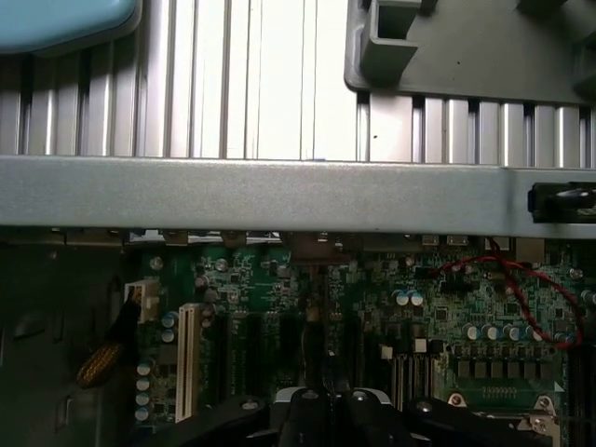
(1) Pick the farther one: the point at 211,302 or the point at 264,433.
Solution: I think the point at 211,302.
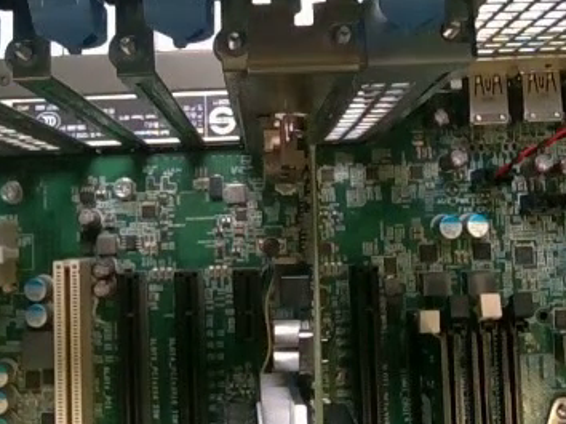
(2) Pick the farther one: the point at 301,127 or the motherboard at 187,202.
Solution: I think the motherboard at 187,202.
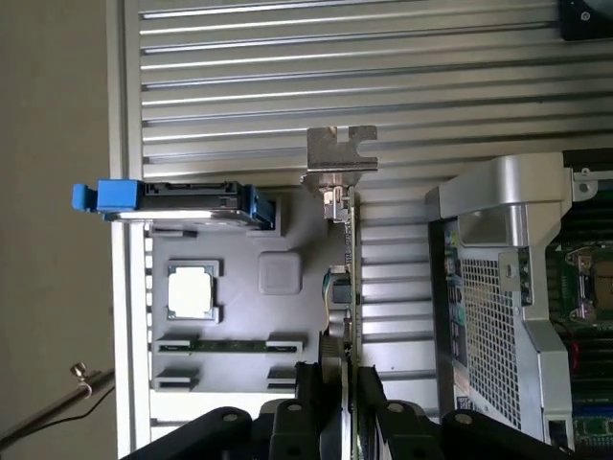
(3) Pick the farther one: the blue-ended drive at 182,204 or the processor chip at 190,290.
Solution: I think the processor chip.
